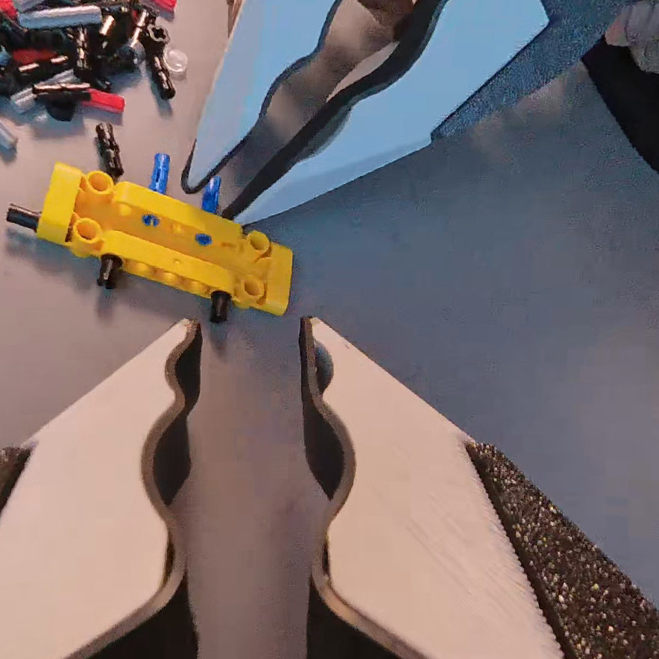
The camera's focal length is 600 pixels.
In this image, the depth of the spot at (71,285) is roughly 15.6 cm.
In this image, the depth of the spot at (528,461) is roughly 22.1 cm.
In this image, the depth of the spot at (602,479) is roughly 23.8 cm.
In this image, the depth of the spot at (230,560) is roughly 14.9 cm.
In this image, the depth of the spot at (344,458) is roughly 9.8 cm.
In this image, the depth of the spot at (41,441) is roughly 9.0 cm.
